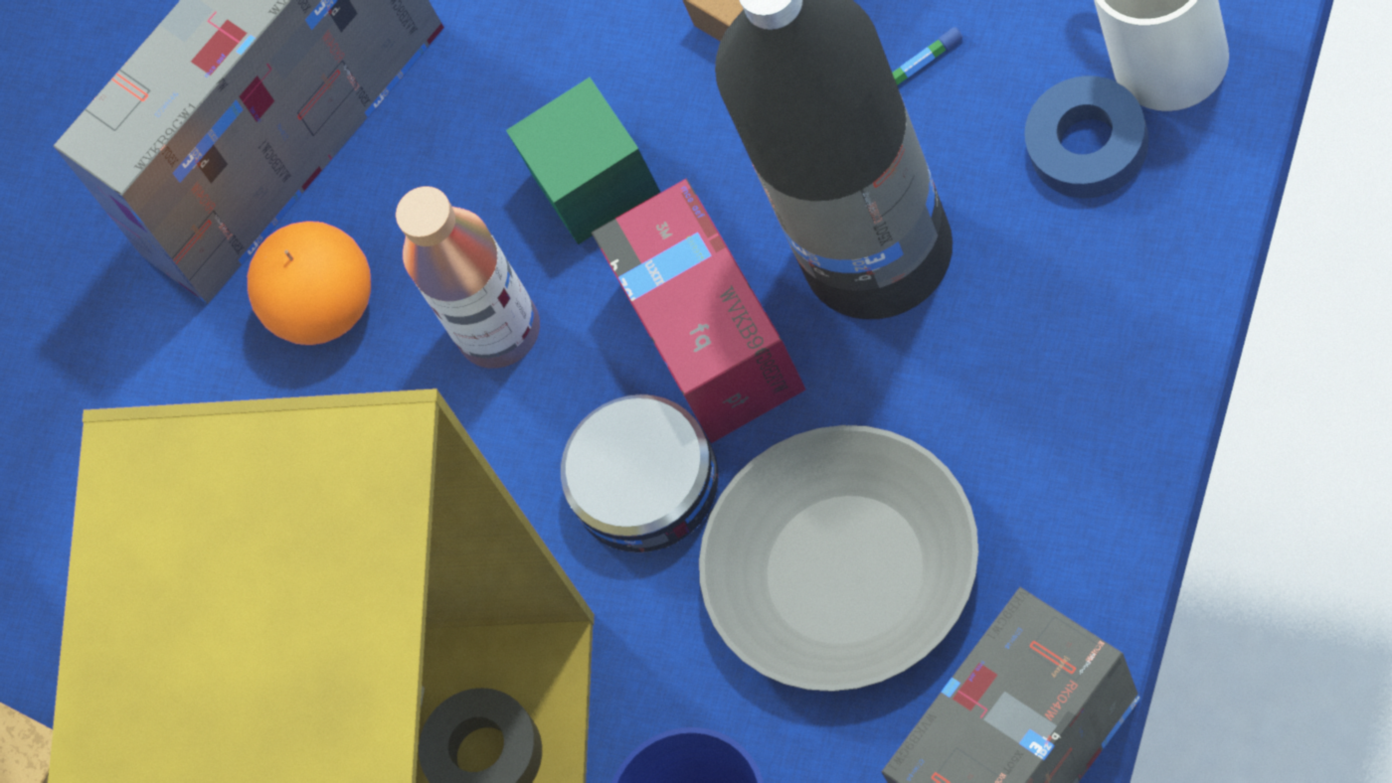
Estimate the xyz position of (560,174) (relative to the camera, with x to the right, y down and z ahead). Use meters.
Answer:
(-0.078, -0.124, 2.320)

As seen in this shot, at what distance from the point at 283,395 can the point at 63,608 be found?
6.97 inches

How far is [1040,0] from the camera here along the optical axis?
236.2cm

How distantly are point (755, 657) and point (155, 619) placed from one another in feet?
1.26

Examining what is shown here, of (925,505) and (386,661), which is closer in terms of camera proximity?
(386,661)

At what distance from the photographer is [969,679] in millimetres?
2126

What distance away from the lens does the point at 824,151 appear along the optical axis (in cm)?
211.5

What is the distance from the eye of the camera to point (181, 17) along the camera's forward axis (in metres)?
2.31

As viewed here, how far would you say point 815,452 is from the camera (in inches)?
88.94

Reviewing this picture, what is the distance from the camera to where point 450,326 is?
2299 mm

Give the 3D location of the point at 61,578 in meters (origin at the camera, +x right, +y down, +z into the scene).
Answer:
(-0.368, 0.109, 2.353)

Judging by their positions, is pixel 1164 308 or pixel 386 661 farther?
pixel 1164 308

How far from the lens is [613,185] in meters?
2.33

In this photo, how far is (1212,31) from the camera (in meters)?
2.27

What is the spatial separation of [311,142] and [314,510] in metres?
0.47

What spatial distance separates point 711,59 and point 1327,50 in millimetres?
1055
